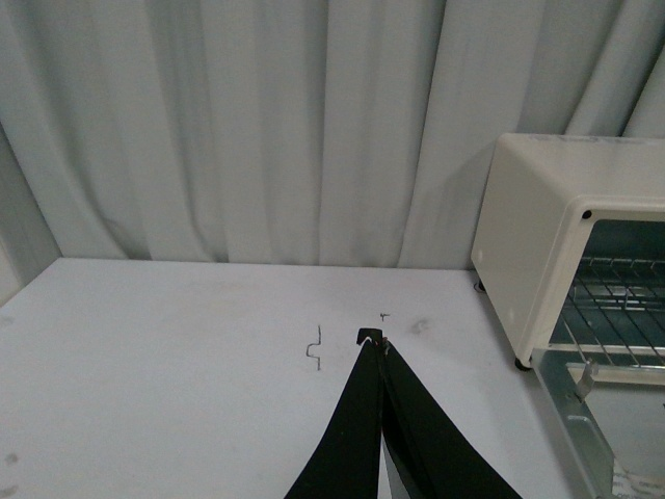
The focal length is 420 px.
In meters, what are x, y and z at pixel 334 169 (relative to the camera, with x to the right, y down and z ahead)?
(0.002, -0.104, 0.506)

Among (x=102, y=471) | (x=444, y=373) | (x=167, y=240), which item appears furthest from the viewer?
(x=167, y=240)

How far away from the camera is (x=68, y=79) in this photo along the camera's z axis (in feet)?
1.523

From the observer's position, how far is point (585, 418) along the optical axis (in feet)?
1.077

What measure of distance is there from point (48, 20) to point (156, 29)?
0.380ft

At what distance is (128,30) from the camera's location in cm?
42.3

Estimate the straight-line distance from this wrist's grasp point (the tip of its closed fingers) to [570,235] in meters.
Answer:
0.291

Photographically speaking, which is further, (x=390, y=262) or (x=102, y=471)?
(x=390, y=262)

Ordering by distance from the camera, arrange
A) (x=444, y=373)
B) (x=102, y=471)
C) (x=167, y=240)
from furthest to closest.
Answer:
1. (x=167, y=240)
2. (x=444, y=373)
3. (x=102, y=471)

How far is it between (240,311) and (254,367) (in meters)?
0.096

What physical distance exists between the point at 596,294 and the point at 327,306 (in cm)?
32.2

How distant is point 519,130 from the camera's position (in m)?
0.491

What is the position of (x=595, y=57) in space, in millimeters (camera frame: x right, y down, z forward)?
(289, -216, 449)

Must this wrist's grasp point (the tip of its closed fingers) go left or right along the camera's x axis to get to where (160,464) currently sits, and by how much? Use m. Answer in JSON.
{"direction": "left", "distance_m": 0.153}

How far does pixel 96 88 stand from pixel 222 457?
0.420 m

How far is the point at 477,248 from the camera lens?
1.769ft

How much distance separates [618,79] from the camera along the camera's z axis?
45.0cm

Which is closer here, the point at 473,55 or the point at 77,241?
the point at 473,55

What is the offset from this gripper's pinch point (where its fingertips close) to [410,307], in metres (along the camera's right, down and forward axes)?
(0.091, 0.044, 0.427)

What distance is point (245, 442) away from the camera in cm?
36.4

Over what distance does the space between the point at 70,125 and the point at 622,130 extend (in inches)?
26.19

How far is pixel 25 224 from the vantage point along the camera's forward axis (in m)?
0.540

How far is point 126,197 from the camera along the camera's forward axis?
54.7 centimetres

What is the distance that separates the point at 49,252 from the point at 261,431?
0.432 metres

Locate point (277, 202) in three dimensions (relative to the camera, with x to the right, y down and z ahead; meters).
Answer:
(-0.070, -0.069, 0.537)

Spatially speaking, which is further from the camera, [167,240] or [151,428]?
[167,240]

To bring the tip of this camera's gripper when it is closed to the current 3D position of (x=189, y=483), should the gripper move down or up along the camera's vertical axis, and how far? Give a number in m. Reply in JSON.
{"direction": "down", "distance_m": 0.163}
